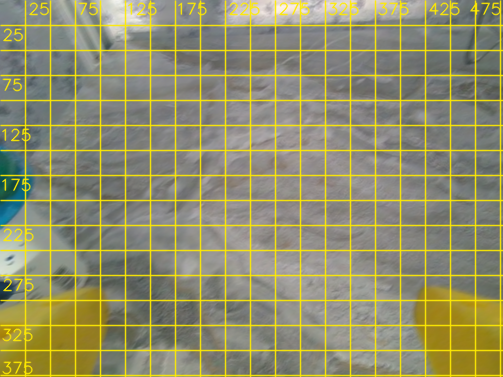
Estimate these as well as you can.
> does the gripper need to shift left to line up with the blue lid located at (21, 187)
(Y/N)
Y.
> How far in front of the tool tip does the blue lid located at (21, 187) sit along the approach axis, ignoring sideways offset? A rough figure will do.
Roughly 0.06 m.
